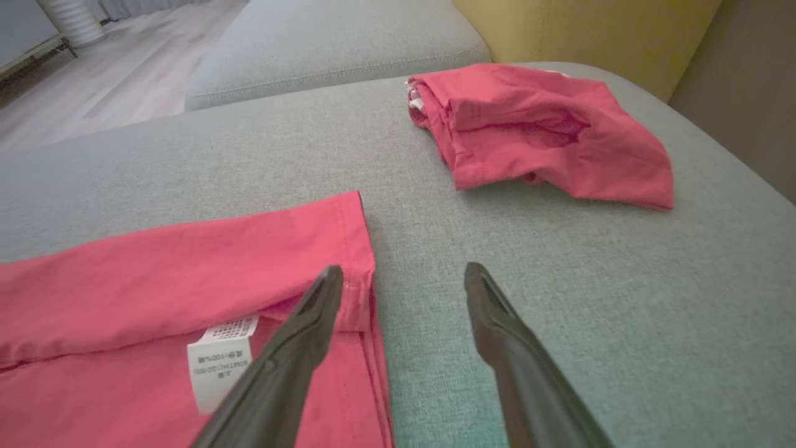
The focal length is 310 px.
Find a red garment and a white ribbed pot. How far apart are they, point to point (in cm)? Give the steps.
Red garment: at (529, 123), depth ≈ 19.5 cm
White ribbed pot: at (70, 16), depth ≈ 211.1 cm
Gap across the image ≈ 307.0 cm
Depth gap = 211.1 - 19.5 = 191.6 cm
Distance = sqrt(gap across the image^2 + depth gap^2) = sqrt(307.0^2 + 191.6^2) = 361.9 cm
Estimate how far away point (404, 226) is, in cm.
19.8
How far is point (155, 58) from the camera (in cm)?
177.6
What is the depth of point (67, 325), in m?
0.156
